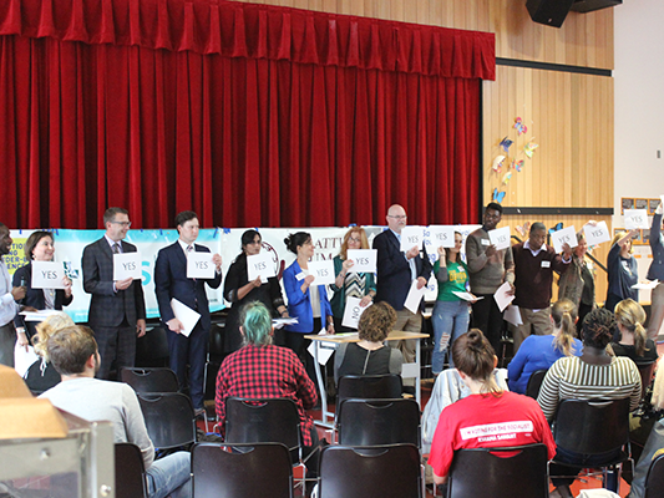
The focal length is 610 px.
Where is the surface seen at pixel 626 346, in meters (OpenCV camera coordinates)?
(1.90, 0.63, 3.88)

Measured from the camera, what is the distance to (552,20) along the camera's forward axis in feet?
27.0

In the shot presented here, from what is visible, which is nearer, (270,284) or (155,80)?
(270,284)

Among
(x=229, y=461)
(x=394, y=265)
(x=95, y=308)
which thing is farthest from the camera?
(x=394, y=265)

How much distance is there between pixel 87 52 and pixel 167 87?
2.80ft

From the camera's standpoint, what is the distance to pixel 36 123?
6.04 m

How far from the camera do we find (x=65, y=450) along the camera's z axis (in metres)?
0.77

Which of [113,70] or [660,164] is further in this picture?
[660,164]

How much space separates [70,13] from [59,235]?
7.57 feet

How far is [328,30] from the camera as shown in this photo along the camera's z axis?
7361 millimetres

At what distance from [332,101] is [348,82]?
37cm

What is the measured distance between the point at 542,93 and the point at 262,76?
13.7ft

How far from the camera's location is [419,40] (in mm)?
7849

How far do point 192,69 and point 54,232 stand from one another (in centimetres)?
235

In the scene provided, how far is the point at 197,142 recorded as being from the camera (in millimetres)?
6747

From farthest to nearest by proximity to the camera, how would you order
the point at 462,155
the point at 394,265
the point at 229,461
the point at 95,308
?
1. the point at 462,155
2. the point at 394,265
3. the point at 95,308
4. the point at 229,461

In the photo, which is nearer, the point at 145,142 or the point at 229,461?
the point at 229,461

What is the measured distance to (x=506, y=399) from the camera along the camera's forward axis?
7.99 ft

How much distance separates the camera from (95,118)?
6.37 m

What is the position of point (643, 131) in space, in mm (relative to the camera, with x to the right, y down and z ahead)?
(4888, -1848, 9435)

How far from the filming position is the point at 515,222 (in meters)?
8.53

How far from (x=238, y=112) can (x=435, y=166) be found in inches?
108

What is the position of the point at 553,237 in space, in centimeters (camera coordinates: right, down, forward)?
(244, -13, 663)
